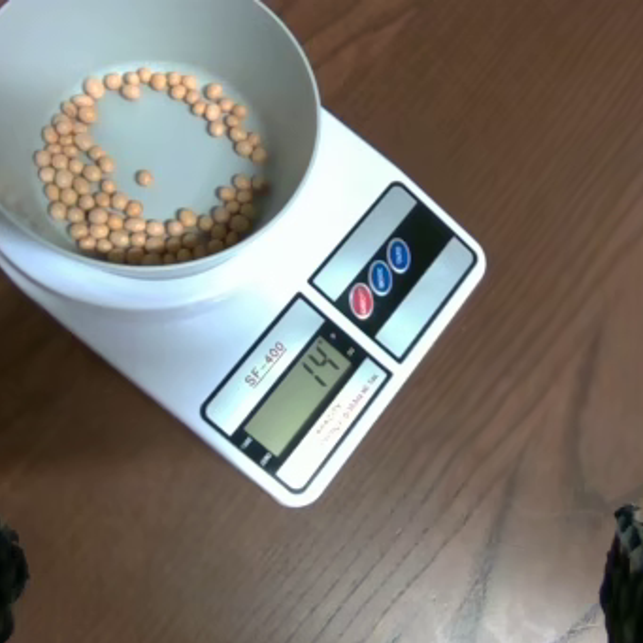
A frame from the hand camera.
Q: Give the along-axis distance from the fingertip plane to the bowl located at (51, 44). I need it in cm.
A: 18.4 cm.
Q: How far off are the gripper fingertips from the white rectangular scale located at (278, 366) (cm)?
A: 16.8 cm.
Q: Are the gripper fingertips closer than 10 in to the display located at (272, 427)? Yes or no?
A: Yes.
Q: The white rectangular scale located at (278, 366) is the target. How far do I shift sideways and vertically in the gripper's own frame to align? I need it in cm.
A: 1.7 cm left, then 5.3 cm down.
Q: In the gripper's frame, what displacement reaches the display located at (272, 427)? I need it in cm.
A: 1.9 cm left, then 7.3 cm down, then 14.3 cm forward.
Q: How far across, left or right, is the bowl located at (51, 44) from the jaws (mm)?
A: 101 mm left.
